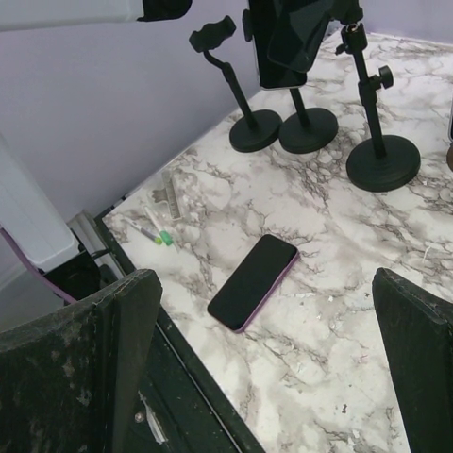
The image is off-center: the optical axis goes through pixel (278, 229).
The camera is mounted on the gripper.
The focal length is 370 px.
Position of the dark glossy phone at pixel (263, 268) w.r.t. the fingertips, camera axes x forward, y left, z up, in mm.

[383, 15, -37]

